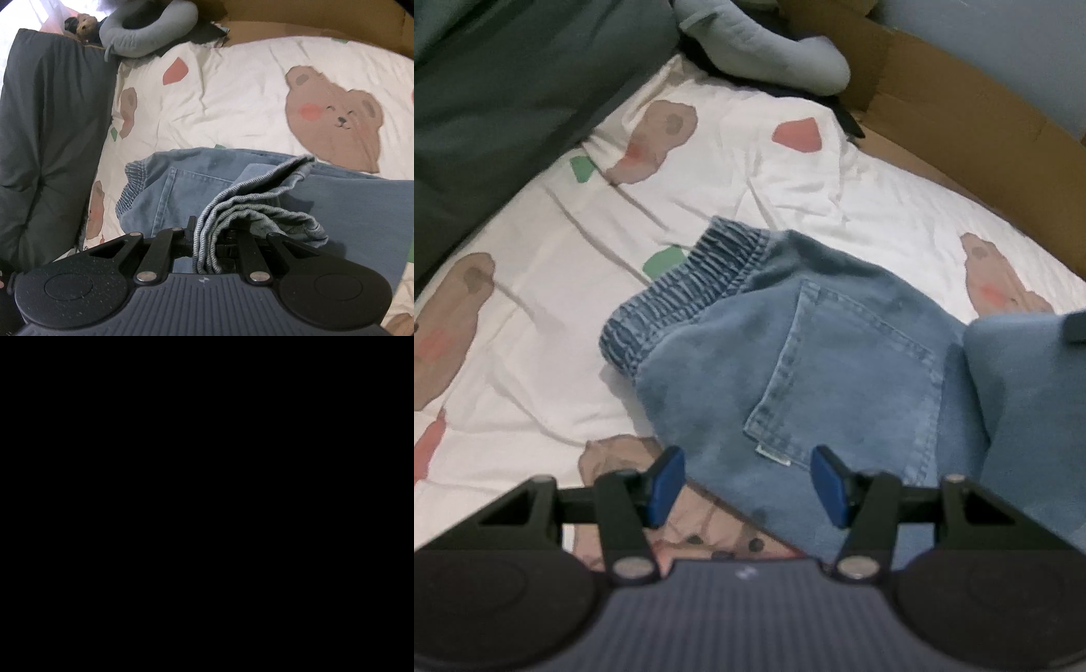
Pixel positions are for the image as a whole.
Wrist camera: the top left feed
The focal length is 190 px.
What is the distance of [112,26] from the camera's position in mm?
367

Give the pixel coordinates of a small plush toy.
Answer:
(83, 23)

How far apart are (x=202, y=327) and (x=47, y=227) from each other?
706 mm

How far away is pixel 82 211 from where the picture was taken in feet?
1.864

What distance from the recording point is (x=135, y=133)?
0.467m

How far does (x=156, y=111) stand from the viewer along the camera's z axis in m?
0.434

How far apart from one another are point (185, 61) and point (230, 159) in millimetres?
275

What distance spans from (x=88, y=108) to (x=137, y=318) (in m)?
0.591

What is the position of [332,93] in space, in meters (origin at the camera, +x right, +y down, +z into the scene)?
(0.223, -0.151, 0.271)

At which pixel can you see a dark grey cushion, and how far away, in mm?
[46,144], 406 mm

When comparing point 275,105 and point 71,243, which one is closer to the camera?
point 275,105

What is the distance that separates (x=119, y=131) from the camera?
1.670 ft

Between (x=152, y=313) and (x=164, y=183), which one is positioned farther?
(x=164, y=183)

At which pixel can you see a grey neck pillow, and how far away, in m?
(144, 30), 0.367 m

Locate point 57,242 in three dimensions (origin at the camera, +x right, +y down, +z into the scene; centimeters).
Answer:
(-54.2, 23.1, 49.9)

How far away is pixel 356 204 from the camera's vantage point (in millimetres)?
222

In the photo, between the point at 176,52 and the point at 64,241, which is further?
the point at 64,241

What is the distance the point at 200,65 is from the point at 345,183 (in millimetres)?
381

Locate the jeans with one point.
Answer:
[248, 204]

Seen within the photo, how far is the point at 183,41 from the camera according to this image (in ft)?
1.364

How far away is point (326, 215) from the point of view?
9.50 inches
